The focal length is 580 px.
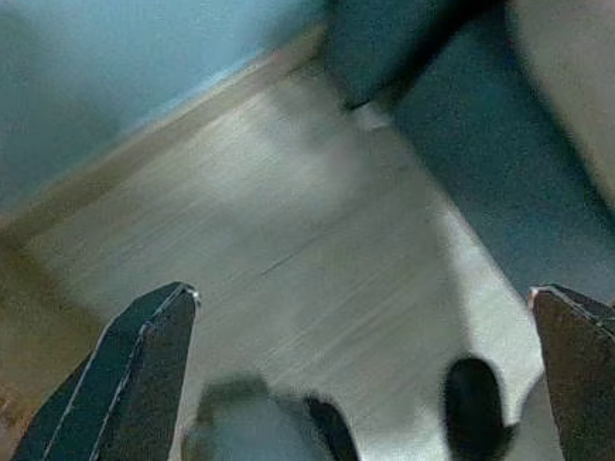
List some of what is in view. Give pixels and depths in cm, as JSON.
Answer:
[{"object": "floor", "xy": [297, 232], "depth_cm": 64.5}]

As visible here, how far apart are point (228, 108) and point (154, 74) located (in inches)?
5.79

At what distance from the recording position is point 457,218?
26.68 inches

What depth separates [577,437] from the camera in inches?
3.60

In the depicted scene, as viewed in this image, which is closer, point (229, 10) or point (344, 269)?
point (229, 10)

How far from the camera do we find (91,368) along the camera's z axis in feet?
0.26

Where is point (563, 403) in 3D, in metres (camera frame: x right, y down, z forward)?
(0.044, 0.030, 0.098)

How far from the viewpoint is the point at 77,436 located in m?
0.07

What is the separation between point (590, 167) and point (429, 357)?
0.938 ft

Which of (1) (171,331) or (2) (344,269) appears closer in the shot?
(1) (171,331)

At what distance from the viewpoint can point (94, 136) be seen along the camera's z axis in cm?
51.4

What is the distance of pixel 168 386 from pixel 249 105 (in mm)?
588

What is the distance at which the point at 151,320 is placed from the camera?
86 millimetres

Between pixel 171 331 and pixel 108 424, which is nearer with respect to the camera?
pixel 108 424

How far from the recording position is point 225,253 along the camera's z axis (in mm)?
623

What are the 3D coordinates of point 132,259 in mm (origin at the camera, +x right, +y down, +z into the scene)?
(-182, 30, 605)

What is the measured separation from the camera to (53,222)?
1.921 ft

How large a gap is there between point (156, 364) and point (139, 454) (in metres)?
0.01
